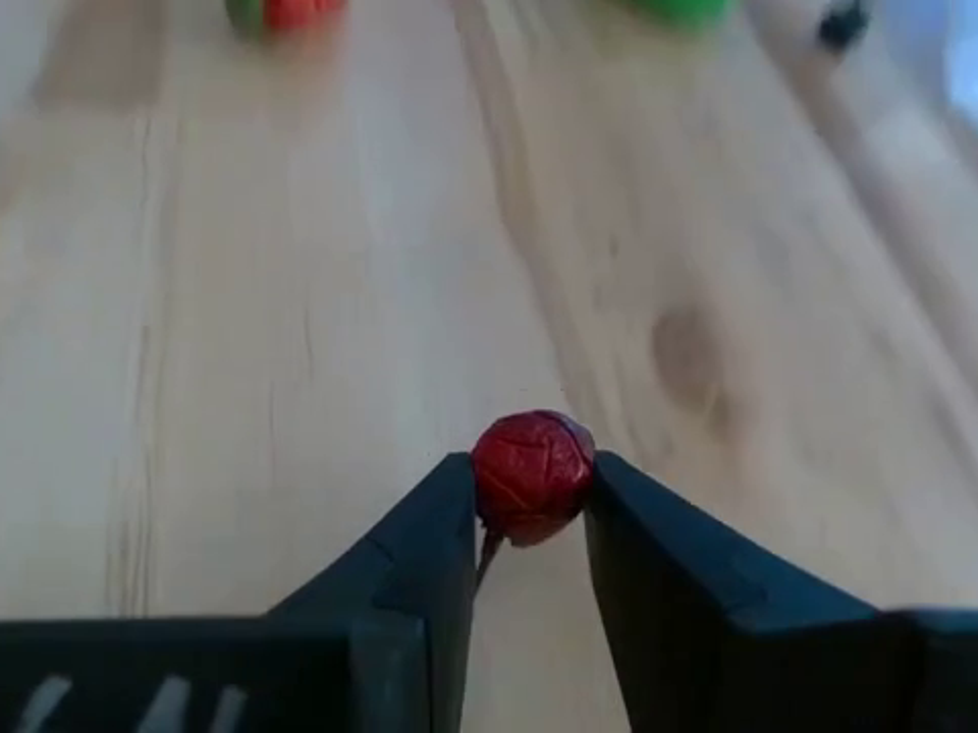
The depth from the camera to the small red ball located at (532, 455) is 0.10 m.
